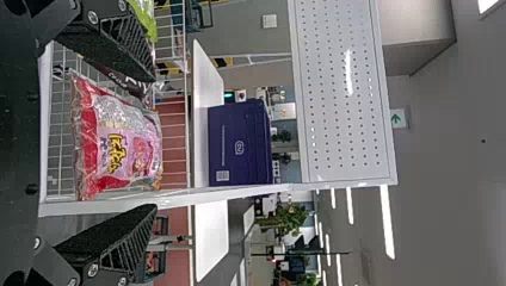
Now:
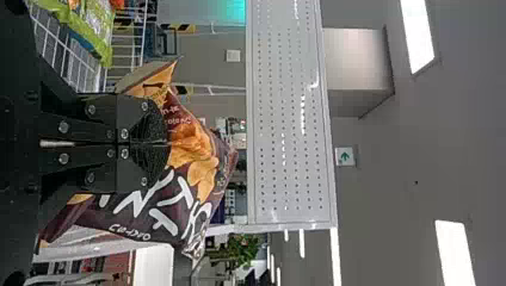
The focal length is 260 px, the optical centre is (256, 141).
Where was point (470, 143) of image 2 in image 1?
out of view
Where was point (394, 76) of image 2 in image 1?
[455, 21]
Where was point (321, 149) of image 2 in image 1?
[376, 102]
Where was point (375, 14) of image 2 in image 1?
out of view
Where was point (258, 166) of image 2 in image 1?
[309, 125]
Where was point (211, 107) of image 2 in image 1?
[251, 78]
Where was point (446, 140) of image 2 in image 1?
out of view
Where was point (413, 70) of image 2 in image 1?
[481, 10]
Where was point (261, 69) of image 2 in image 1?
[306, 23]
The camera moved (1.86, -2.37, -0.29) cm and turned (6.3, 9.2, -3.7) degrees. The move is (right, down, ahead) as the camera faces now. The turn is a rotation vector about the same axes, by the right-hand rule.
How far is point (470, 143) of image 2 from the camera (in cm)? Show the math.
Match in image 1: out of view, so can't triangulate
Depth by eye ≈ 163.4 cm
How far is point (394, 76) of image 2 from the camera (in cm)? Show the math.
Match in image 1: (455, 21)
Lens distortion: small
Corrected for the turn = (455, 21) rotated by (-6.3, -9.2, 3.7) degrees = (395, 74)
Parallax in y = 74 − 76 = -2 px, too small to triangulate
Depth by eye ≈ 245.5 cm
